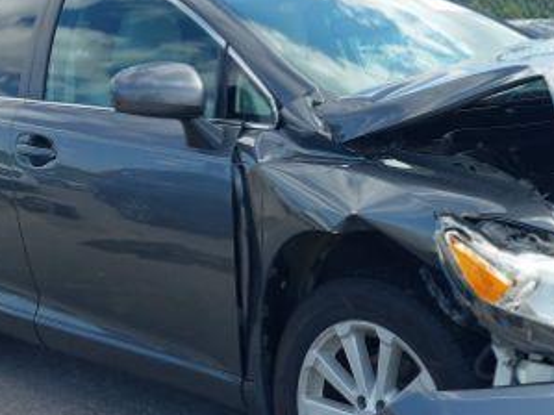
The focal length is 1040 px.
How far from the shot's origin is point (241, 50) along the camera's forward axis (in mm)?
3319

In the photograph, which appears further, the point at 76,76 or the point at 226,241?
the point at 76,76

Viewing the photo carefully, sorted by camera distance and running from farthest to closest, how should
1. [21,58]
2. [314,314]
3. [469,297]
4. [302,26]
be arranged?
[21,58] > [302,26] > [314,314] > [469,297]

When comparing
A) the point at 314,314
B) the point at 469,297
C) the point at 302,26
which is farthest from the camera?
the point at 302,26

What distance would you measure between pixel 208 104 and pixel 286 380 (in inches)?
37.0

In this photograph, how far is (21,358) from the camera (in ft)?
16.3

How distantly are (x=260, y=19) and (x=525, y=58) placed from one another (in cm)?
88

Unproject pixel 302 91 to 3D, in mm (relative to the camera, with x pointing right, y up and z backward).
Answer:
(79, 344, -3155)

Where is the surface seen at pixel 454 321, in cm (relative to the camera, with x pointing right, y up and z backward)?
(43, -28, -249)

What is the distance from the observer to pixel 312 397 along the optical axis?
2925mm

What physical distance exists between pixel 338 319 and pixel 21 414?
197 cm

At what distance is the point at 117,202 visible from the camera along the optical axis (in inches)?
138

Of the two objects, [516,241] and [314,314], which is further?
[314,314]

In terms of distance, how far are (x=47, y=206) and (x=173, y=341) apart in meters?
0.75

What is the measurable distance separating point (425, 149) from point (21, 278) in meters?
1.91

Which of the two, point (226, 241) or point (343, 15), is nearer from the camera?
point (226, 241)

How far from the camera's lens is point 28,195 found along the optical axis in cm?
390

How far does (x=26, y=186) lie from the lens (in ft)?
12.8

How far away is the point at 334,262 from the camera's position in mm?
2866

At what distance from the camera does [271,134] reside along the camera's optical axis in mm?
3103

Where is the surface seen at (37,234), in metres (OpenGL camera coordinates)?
(-0.88, -0.10, -3.89)

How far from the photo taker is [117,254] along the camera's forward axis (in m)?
3.54

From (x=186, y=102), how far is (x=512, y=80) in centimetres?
101
